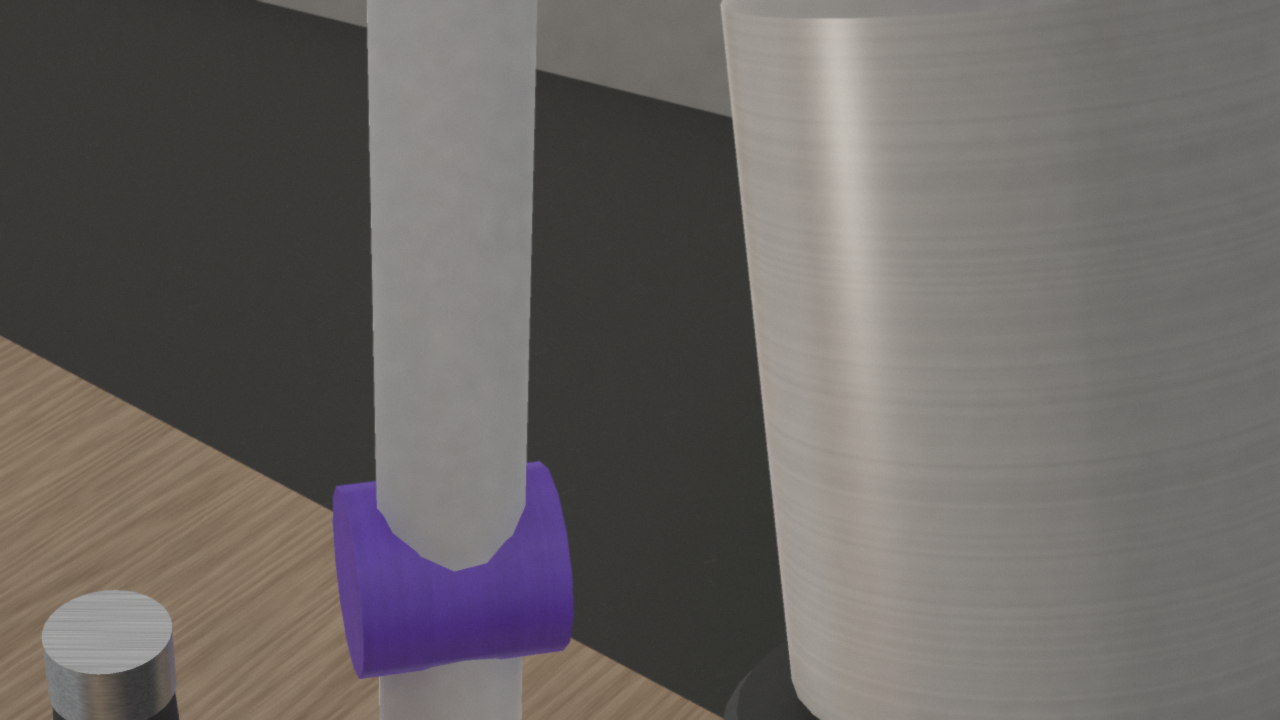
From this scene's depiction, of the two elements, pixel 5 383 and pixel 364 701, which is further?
pixel 5 383

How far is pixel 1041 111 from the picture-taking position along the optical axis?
21.9cm

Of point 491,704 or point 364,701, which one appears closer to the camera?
point 491,704

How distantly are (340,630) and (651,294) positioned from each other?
73.41 inches

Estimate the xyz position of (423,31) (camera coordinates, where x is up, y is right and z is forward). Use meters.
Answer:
(0.079, -0.052, 0.601)

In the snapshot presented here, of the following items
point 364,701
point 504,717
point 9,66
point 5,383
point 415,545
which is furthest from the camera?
point 9,66

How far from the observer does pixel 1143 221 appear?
222 mm

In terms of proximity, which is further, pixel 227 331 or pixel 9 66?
pixel 9 66

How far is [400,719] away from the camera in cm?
73.5

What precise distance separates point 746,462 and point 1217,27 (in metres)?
2.325

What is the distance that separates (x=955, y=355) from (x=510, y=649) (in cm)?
49.8

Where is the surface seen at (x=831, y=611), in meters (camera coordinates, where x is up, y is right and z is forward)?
(-0.025, 0.019, 0.245)

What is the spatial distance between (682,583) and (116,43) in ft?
4.171

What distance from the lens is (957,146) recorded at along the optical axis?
221 mm

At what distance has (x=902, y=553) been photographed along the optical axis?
0.235 meters

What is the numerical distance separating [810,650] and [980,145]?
58mm

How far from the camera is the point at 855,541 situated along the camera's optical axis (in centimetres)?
23.9

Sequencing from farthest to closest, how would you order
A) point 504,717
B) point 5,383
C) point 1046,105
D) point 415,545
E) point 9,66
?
point 9,66, point 5,383, point 504,717, point 415,545, point 1046,105

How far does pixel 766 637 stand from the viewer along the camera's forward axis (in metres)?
2.319

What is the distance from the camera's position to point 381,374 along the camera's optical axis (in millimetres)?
671

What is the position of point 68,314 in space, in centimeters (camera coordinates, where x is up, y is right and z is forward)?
(4.9, -61.9, 270.9)

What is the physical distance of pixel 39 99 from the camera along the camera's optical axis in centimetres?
309.7

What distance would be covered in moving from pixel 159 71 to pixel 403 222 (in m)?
2.614
